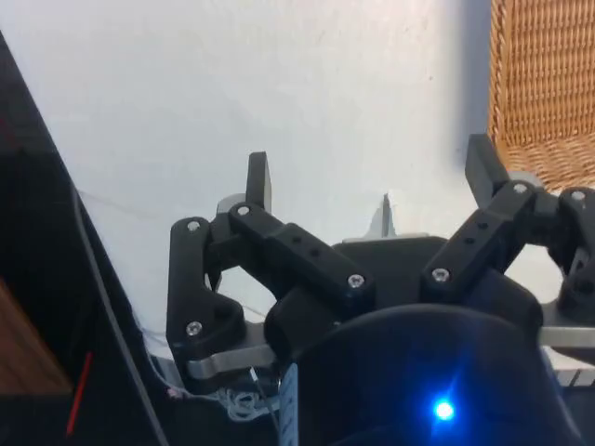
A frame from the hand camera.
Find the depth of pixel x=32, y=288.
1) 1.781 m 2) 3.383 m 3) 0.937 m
1
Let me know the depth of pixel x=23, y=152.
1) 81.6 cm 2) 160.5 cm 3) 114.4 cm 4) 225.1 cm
2
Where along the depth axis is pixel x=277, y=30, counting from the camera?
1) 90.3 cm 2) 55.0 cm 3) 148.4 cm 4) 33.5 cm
2
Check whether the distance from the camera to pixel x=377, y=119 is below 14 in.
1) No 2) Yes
1
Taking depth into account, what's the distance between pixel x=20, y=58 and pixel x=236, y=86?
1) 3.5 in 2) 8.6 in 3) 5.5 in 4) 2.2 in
2
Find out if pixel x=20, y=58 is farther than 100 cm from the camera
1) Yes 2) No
2
